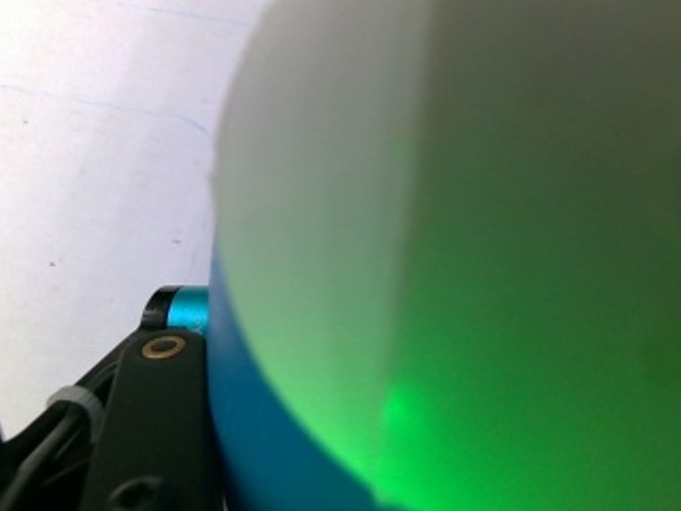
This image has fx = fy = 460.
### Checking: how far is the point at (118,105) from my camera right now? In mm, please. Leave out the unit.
292

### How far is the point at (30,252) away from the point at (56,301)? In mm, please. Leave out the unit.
34

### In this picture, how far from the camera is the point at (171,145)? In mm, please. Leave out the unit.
283

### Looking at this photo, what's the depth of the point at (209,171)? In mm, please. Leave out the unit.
278

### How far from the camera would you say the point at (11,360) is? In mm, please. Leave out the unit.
261

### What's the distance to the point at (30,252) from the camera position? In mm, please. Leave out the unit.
274

